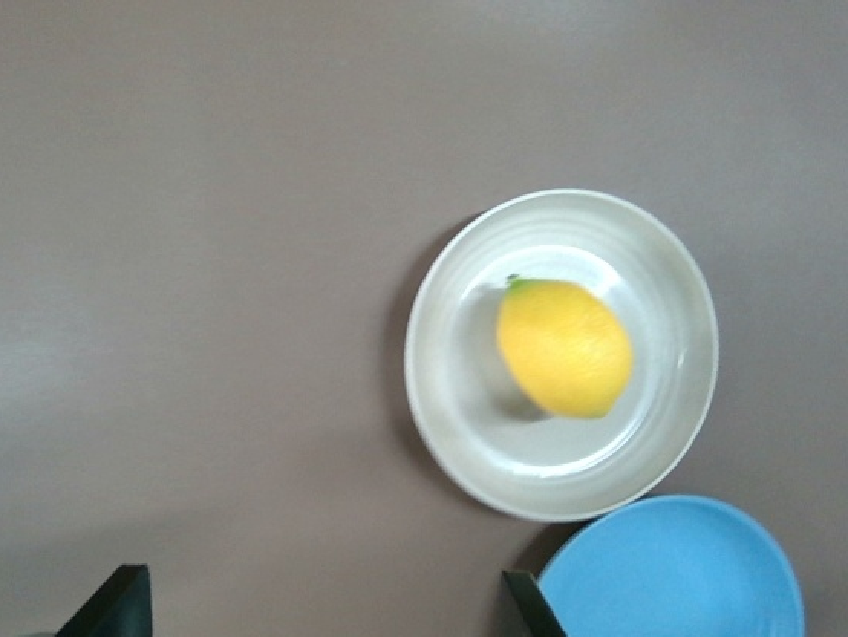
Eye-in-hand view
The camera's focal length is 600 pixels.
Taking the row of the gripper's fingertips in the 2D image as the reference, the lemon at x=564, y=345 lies above it.
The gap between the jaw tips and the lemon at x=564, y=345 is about 202 millimetres.
